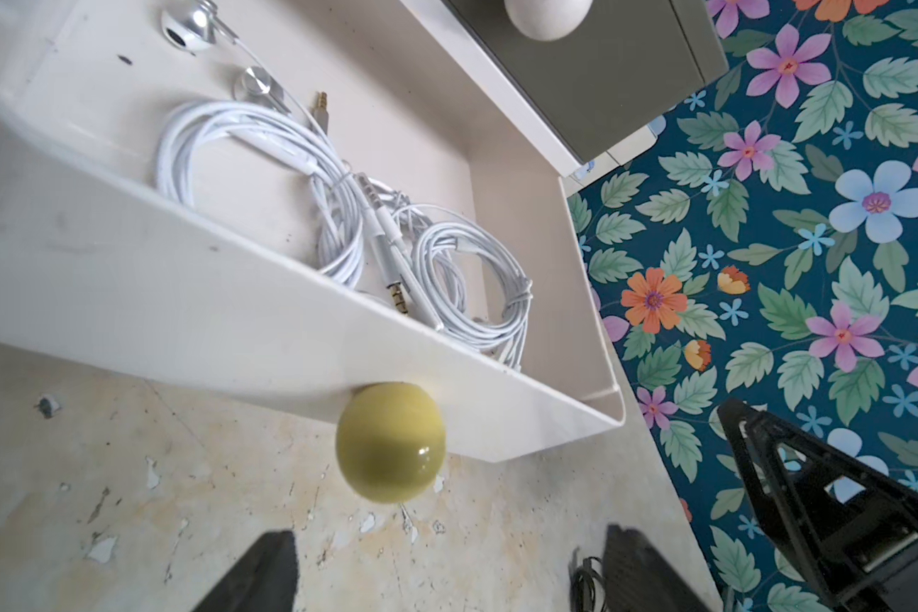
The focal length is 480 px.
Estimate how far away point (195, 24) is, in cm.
14.8
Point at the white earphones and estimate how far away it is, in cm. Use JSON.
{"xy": [316, 202], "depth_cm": 15.8}
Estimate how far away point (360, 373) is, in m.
0.116
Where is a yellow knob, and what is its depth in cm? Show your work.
Pixel: (391, 440)
Edge pixels: (335, 443), (446, 443)
Apparent size = 446 - 335 = 111 px
True size ≈ 2.7 cm
Depth = focal length * true size / apparent size = 480 * 2.7 / 111 = 11.7 cm
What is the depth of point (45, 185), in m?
0.063
